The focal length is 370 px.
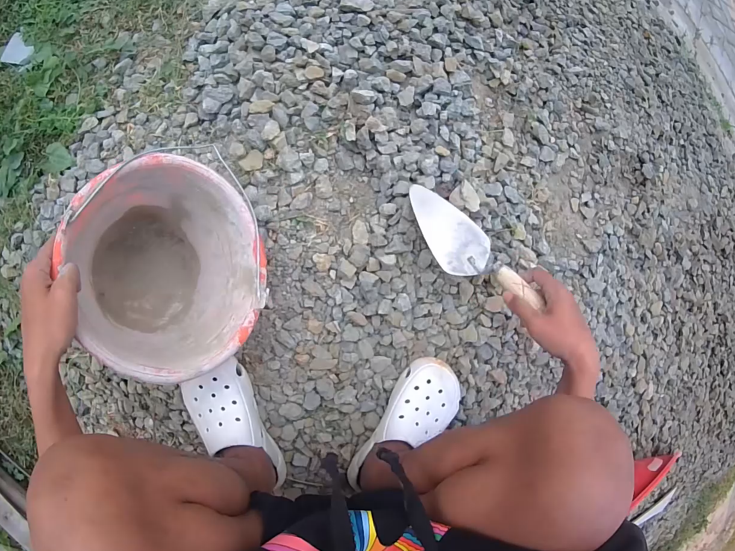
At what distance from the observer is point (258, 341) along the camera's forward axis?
552 mm

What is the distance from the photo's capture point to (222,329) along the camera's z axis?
0.426 meters

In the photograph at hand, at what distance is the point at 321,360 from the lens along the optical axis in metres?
0.578

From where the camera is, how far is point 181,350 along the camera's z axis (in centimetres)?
40.8

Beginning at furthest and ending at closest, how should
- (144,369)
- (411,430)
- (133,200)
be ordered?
(411,430)
(133,200)
(144,369)

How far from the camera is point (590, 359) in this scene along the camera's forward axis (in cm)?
35.1

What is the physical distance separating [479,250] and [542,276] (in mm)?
117

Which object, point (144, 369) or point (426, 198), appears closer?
point (144, 369)

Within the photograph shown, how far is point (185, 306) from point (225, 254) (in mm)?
112

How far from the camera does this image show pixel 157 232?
481 mm

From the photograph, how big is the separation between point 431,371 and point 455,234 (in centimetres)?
21.3

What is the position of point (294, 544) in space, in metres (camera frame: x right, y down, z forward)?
(-0.044, 0.175, 0.189)

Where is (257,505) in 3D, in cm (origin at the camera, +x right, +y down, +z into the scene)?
(-11.0, 24.0, 31.6)

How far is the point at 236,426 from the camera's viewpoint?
1.565 feet

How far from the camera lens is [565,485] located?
16.4 centimetres

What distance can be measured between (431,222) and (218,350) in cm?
33.8

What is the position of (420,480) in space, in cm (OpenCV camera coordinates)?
(4.8, 18.3, 29.2)

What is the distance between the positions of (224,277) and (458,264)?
1.055ft

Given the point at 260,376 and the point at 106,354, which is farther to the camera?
the point at 260,376

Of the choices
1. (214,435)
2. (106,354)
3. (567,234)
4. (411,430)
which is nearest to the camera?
(106,354)

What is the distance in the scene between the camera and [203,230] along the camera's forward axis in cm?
46.7

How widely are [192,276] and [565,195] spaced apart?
66.9cm
